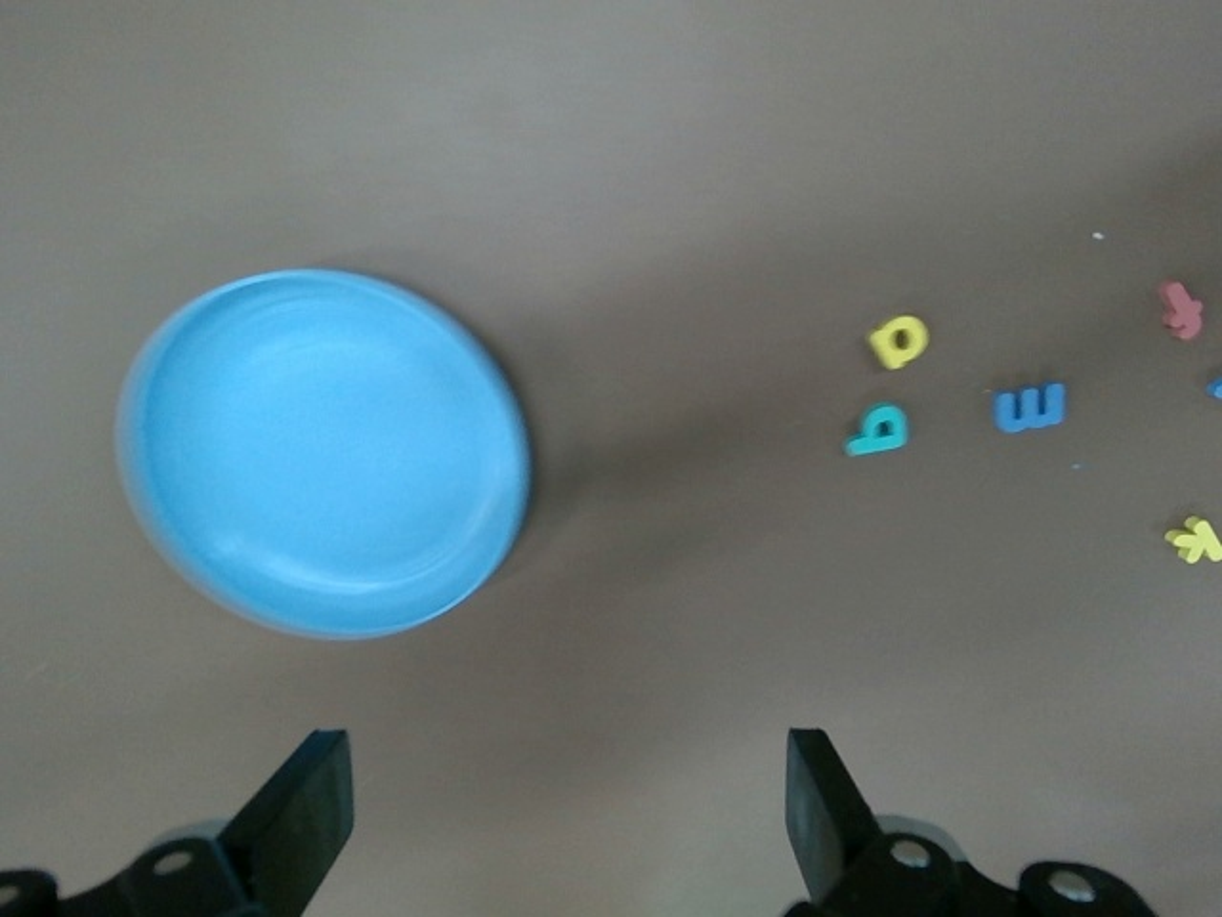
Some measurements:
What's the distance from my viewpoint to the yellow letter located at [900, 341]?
The depth of the yellow letter located at [900, 341] is 39 centimetres.

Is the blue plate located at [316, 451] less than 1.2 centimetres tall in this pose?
no

